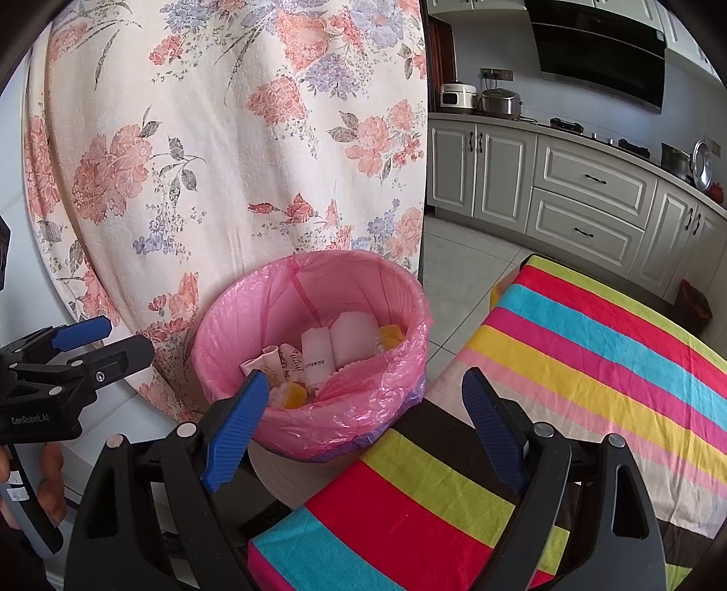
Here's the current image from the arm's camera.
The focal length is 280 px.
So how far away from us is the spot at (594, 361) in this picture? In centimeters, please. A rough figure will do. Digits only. 25
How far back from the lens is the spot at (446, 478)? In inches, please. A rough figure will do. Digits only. 8
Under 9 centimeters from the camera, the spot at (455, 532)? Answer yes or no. No.
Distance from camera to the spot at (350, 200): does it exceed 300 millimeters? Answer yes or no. Yes.
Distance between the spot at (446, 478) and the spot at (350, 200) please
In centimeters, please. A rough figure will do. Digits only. 43
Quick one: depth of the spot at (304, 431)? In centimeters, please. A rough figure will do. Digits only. 19
